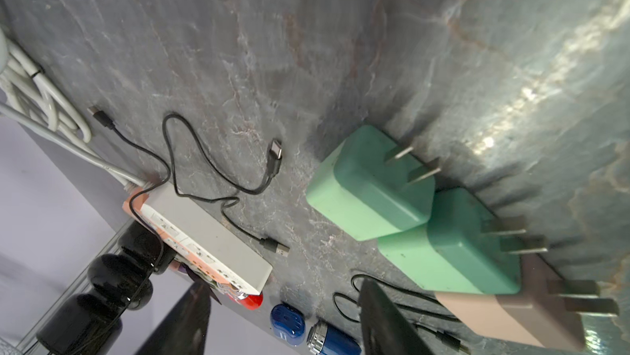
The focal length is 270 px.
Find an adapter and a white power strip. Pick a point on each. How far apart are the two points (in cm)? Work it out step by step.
Adapter: at (460, 255), depth ≈ 11.1 cm
White power strip: at (191, 231), depth ≈ 28.3 cm
Difference across the image ≈ 17.5 cm
Depth difference = 28.3 - 11.1 = 17.2 cm
Distance = √(difference across the image² + depth difference²) = √(17.5² + 17.2²) = 24.5 cm
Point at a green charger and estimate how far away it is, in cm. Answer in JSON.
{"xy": [372, 186], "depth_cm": 10.9}
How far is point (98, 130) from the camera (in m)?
0.290
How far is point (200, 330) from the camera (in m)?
0.085
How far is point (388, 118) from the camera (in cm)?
11.8
